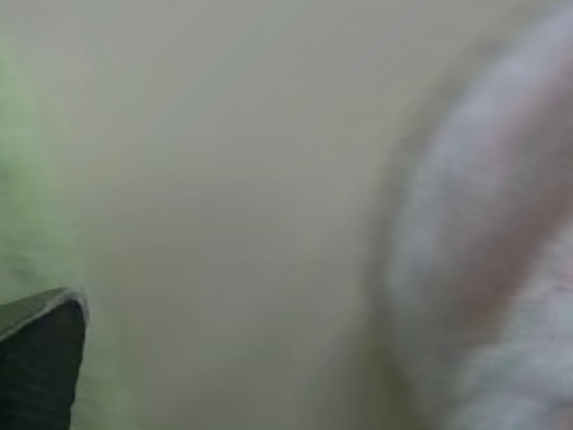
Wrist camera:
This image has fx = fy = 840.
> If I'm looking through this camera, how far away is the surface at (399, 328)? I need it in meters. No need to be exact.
0.12 meters
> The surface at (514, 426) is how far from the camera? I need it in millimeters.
81 millimeters
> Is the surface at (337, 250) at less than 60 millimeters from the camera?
No
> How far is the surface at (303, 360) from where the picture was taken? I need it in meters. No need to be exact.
0.12 meters
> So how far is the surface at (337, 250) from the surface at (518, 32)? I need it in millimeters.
48 millimeters
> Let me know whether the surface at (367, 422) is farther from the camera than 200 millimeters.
No
